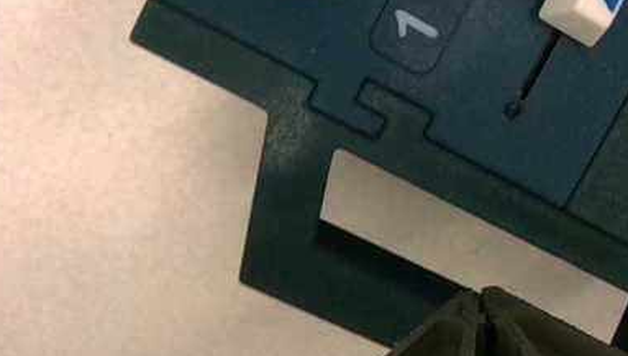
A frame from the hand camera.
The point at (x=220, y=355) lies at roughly 25.4 centimeters from the camera.
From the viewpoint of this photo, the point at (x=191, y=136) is 23.8 centimeters away.
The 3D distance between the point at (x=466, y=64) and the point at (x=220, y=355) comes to 15.2 centimeters.
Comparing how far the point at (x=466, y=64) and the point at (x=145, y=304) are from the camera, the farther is the point at (x=145, y=304).
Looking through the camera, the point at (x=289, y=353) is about 25.4 centimeters away.
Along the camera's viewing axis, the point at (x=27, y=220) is 24.4 centimeters out.
